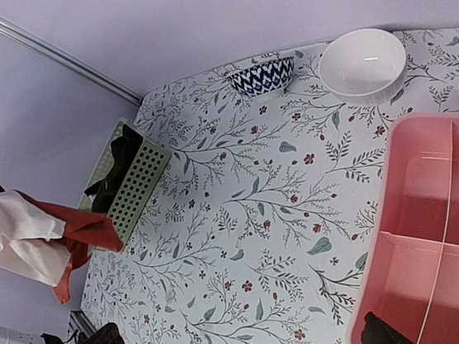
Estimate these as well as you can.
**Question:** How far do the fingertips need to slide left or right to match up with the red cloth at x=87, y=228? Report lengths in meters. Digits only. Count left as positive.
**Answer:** 0.237

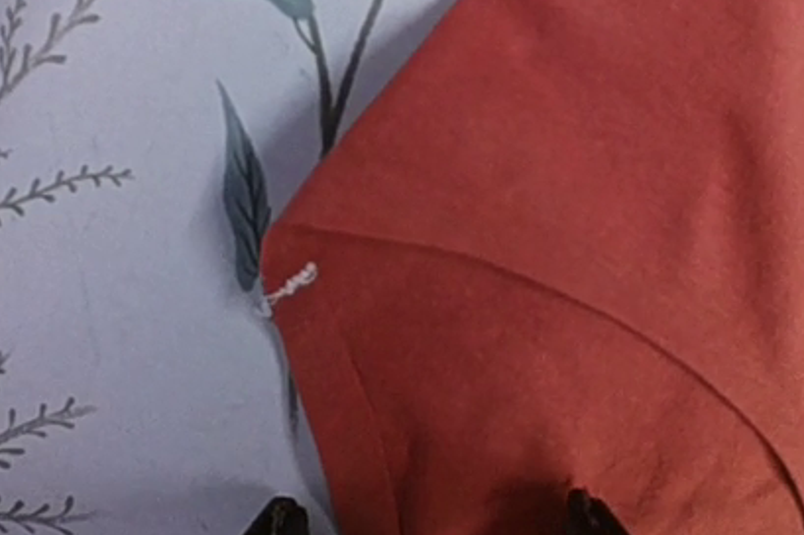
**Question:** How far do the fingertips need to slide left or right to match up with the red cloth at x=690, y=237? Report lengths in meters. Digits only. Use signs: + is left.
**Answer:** -0.038

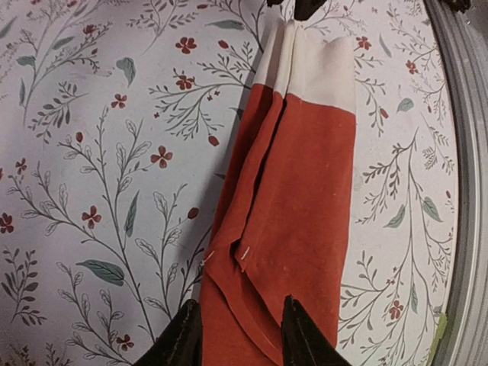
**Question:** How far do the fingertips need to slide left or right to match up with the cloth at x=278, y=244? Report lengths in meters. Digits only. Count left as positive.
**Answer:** -0.022

